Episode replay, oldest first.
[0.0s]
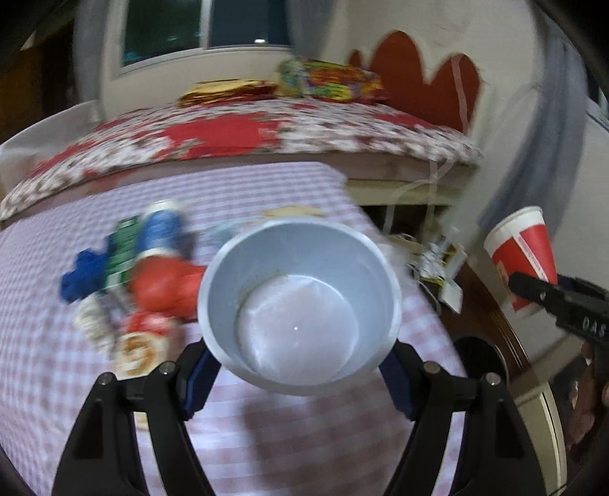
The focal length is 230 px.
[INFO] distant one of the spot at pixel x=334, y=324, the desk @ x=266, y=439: desk @ x=266, y=439
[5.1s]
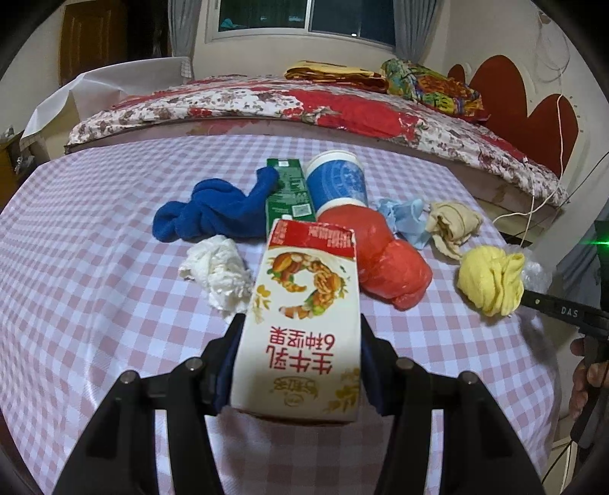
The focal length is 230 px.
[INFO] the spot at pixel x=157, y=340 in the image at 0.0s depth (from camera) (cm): 16.9
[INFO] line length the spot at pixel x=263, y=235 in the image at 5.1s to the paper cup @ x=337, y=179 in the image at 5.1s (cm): 9.0
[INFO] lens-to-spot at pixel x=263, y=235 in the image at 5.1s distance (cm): 22.0
